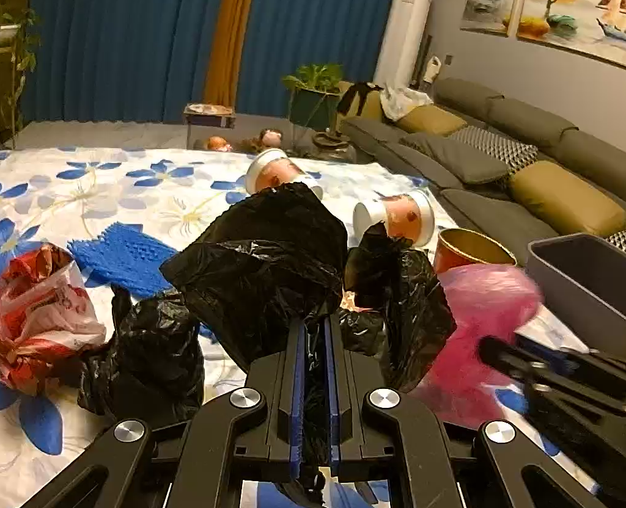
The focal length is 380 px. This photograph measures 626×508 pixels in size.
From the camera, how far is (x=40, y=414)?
0.543 ft

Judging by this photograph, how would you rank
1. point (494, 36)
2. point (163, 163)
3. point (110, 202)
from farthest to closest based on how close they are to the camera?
point (494, 36) > point (163, 163) > point (110, 202)

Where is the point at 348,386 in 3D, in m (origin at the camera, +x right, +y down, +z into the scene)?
(0.009, 0.033, 0.087)

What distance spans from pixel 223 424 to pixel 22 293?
188 millimetres

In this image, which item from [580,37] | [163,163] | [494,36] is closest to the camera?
[163,163]

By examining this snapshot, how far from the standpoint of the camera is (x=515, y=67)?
215.9 centimetres

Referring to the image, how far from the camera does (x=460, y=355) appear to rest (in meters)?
0.228

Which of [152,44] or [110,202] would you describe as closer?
[110,202]

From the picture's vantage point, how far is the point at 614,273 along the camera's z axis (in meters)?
0.469

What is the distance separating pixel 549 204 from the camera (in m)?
1.534

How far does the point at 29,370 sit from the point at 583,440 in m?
0.276

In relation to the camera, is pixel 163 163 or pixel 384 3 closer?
pixel 163 163

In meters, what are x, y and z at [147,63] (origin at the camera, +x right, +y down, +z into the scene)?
(-1.366, -1.545, 2.550)

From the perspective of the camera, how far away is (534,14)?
1.881 metres

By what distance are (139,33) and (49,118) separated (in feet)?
3.511

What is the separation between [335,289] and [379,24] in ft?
11.917

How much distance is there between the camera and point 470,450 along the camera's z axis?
0.223ft

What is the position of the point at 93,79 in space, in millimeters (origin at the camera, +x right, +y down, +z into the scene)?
(-1824, -1419, 2433)

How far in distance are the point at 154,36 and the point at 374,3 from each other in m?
1.991

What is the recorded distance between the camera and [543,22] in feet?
6.008

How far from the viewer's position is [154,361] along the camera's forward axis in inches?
6.51

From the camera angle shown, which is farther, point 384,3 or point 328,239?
point 384,3

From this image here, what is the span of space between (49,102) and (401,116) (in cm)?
290.3
